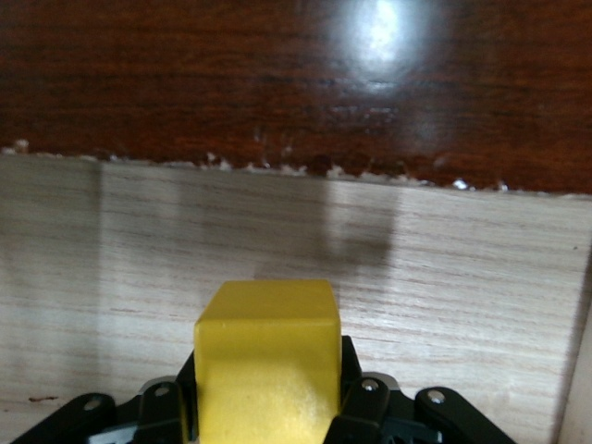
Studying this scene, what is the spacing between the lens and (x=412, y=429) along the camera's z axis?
101 mm

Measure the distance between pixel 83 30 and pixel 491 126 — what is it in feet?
0.30

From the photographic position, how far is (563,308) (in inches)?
6.72

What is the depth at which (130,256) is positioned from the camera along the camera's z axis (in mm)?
172

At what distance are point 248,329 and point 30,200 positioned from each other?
130 mm

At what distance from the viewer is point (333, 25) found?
0.250 feet

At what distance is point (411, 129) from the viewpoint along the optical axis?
0.254ft

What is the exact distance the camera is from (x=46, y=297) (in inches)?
6.92

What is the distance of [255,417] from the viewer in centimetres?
12.2

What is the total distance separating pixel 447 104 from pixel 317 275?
11.0 cm

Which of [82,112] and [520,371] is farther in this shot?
[520,371]

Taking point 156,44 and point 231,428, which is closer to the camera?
point 156,44

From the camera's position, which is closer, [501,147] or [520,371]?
[501,147]

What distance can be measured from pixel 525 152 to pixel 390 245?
0.313 ft

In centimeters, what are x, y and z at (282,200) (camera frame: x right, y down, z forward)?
(-0.7, -1.1, 16.8)

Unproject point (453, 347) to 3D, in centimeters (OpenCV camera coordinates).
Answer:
(7.6, 6.1, 17.5)

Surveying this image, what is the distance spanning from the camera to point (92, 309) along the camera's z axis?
176mm

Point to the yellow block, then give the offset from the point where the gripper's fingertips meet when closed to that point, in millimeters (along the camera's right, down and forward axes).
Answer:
(266, 356), offset (0, -14, -42)
